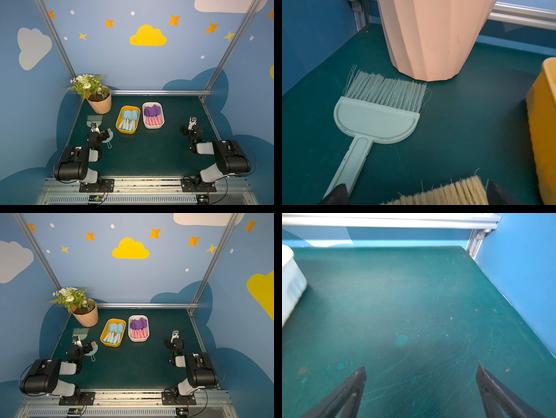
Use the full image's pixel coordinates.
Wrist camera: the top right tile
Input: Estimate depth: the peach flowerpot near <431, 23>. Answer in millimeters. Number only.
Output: 171
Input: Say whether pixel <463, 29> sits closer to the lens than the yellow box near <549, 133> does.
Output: no
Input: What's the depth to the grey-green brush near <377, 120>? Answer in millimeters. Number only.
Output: 179
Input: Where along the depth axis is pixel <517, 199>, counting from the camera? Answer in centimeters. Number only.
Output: 14.3
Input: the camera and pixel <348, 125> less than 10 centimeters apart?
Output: no
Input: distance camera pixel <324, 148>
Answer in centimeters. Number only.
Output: 16.1
